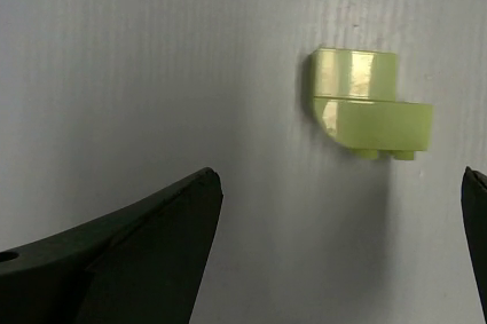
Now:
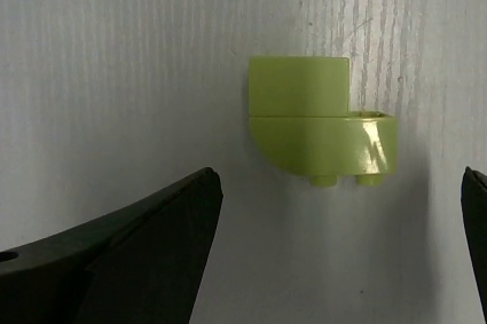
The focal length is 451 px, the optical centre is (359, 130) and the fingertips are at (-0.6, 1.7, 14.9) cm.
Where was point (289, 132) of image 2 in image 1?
[348, 112]
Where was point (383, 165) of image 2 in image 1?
[421, 144]
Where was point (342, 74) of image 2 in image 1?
[392, 67]
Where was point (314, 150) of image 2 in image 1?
[367, 128]
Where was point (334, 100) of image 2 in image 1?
[384, 87]
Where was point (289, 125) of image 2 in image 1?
[348, 106]
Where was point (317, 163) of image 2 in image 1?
[370, 138]
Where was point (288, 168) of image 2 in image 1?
[345, 142]
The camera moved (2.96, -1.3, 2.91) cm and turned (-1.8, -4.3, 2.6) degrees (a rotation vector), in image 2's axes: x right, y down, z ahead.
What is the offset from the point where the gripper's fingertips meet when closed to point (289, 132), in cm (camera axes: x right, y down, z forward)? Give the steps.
In image 1: (348, 112)
Lens distortion: small
Corrected for the turn = (348, 112) rotated by (1.8, 4.3, -2.6) degrees = (381, 98)
Shift in x = 381 − 289 = 92 px
Pixels from centre = 381 − 359 = 22 px
Depth = (focal length × move right − pixels from centre × move ahead) ÷ shift = (451 × 2.96 − 22 × 2.91) ÷ 92 = (1334.96 − 64.02) ÷ 92 = 1270.94 ÷ 92 = 13.8 cm
Right of the camera = (x − centre x) × depth ÷ focal length = (289 − 359) × 13.8 ÷ 451 = -2.1 cm
Down from the camera = (y − centre y) × depth ÷ focal length = (132 − 130) × 13.8 ÷ 451 = 0.1 cm
Offset = (right, down, depth) − fingertips = (-2.1, 0.1, 13.8) − (-0.6, 1.7, 14.9) = (-1.5, -1.6, -1.1) cm
Would the fingertips close on that exact spot? no
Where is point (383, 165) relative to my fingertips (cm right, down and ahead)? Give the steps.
In image 1: (421, 144)
Lens distortion: small
Corrected for the turn = (421, 144) rotated by (1.8, 4.3, -2.6) degrees = (456, 126)
Shift in x = 456 − 383 = 73 px
Pixels from centre = 456 − 359 = 97 px
Depth = (focal length × move right − pixels from centre × move ahead) ÷ shift = (451 × 2.96 − 97 × 2.91) ÷ 73 = (1334.96 − 282.27) ÷ 73 = 1052.69 ÷ 73 = 14.4 cm
Right of the camera = (x − centre x) × depth ÷ focal length = (383 − 359) × 14.4 ÷ 451 = 0.8 cm
Down from the camera = (y − centre y) × depth ÷ focal length = (165 − 130) × 14.4 ÷ 451 = 1.1 cm
Offset = (right, down, depth) − fingertips = (0.8, 1.1, 14.4) − (-0.6, 1.7, 14.9) = (1.4, -0.6, -0.5) cm
Would the fingertips close on that exact spot? yes
